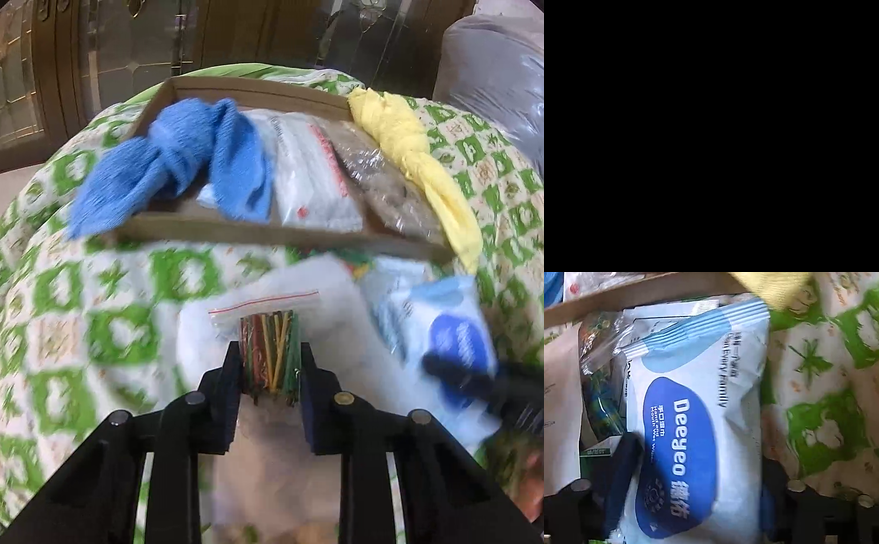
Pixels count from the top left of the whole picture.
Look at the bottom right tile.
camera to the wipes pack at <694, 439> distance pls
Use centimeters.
About 9.3 cm.
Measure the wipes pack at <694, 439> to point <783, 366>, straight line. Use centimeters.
~6.1 cm
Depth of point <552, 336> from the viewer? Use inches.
That's 6.8 in.
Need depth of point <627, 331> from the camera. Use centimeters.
Roughly 13.2 cm.
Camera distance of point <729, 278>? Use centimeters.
Depth: 11.6 cm.
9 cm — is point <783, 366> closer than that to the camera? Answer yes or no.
No.
